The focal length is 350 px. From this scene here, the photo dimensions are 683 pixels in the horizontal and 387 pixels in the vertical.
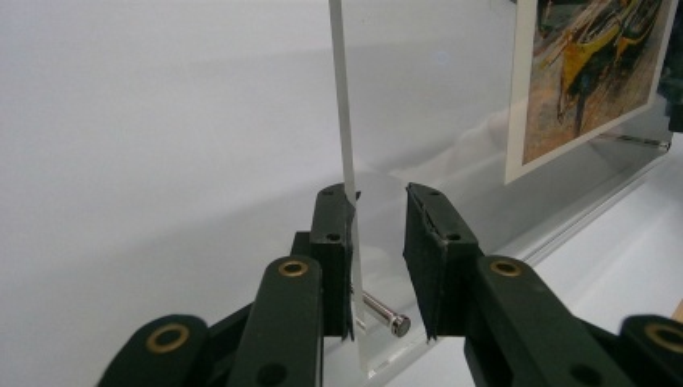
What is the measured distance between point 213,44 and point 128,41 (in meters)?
0.056

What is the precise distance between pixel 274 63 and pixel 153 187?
0.143 meters

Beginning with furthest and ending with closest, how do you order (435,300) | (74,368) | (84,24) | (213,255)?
(84,24)
(213,255)
(74,368)
(435,300)

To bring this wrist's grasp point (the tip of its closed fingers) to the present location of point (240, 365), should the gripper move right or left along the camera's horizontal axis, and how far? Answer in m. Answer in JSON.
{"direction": "left", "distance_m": 0.024}

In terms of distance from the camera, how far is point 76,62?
0.214 metres

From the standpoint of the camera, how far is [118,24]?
9.77 inches

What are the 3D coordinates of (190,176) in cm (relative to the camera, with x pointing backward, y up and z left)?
(-18.3, 0.9, 7.9)

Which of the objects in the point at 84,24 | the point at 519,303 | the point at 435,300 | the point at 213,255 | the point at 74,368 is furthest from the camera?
the point at 84,24

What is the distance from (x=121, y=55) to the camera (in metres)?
0.228

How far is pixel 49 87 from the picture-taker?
195mm

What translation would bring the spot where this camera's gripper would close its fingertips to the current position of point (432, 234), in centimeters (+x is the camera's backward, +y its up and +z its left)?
(2.9, -0.2, -1.2)

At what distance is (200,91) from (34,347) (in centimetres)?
16.1

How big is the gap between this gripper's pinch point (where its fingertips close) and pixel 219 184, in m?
0.103

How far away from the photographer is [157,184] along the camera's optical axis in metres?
0.174

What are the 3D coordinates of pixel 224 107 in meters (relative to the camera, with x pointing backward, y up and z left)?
(-0.223, 0.055, 0.075)

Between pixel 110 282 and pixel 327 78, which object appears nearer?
pixel 110 282

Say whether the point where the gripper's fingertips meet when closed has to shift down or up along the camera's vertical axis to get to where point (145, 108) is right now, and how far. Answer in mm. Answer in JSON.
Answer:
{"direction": "up", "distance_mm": 57}

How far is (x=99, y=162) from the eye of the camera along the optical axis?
0.174m

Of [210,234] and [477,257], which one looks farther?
[210,234]

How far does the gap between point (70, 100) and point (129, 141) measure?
45 millimetres

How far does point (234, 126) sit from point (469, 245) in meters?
0.174

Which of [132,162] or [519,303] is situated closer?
[519,303]

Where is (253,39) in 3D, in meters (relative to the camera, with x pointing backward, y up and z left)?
(-0.283, 0.125, 0.072)

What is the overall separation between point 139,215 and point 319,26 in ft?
0.806

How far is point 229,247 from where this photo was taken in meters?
0.164

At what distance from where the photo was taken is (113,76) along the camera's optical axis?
0.214 m

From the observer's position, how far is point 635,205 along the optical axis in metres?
0.280
